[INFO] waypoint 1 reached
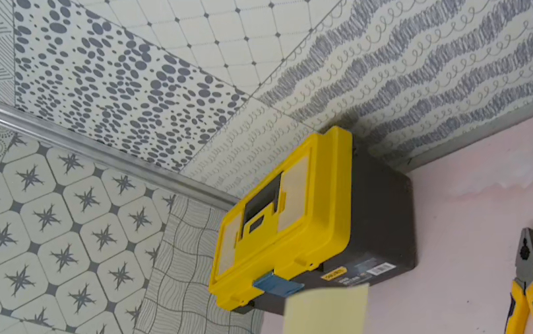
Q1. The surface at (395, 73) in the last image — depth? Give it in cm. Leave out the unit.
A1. 56.4

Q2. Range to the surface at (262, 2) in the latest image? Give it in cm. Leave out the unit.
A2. 51.5

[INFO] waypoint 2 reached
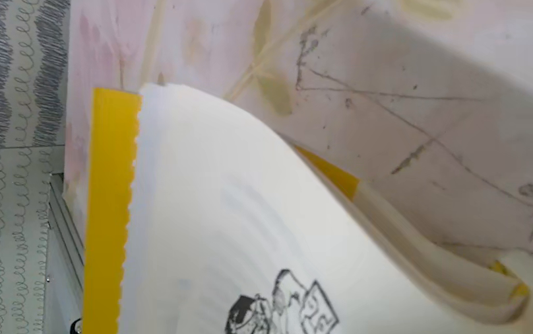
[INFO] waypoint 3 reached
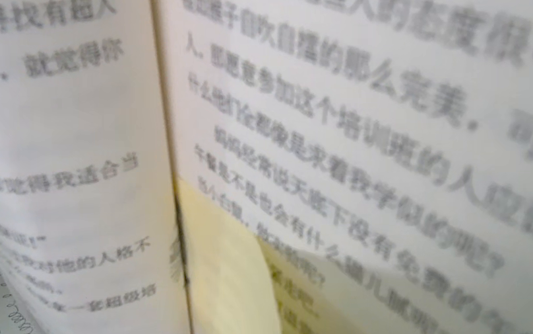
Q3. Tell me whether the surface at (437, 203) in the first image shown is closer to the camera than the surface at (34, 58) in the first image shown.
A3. Yes

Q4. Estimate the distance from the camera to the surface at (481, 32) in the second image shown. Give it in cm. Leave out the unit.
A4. 12.2

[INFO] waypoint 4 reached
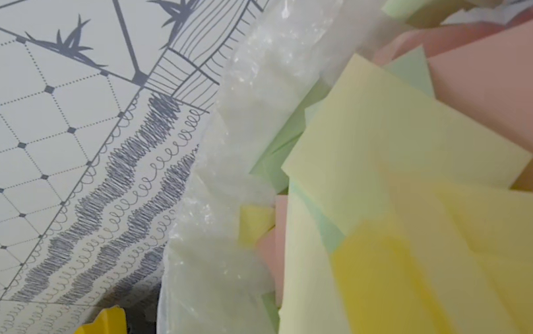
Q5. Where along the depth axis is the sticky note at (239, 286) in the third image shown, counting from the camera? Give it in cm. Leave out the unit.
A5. 10.0

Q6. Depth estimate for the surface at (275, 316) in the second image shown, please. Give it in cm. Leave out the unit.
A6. 13.0

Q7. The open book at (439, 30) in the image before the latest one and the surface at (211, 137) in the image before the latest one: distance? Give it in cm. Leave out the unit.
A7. 5.1

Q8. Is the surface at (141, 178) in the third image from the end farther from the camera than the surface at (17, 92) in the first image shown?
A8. No

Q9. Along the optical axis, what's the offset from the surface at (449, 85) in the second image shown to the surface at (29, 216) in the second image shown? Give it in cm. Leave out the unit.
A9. 47.7

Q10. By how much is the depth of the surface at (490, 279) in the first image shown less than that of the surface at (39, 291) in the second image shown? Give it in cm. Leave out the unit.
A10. 17.4

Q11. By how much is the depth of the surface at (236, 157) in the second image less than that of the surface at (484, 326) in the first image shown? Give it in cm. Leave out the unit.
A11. 35.0

